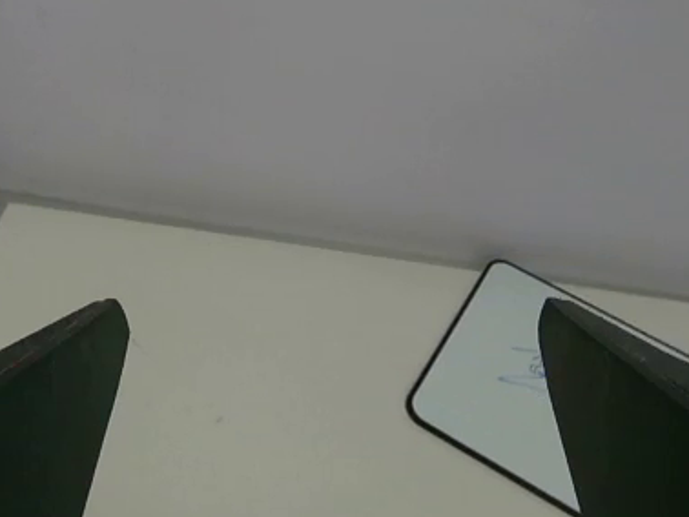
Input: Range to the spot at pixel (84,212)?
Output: 82.7 cm or so.
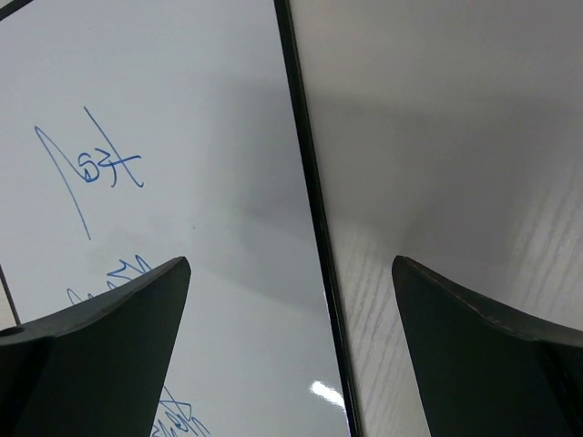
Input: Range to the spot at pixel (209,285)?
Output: 20.9 cm or so.
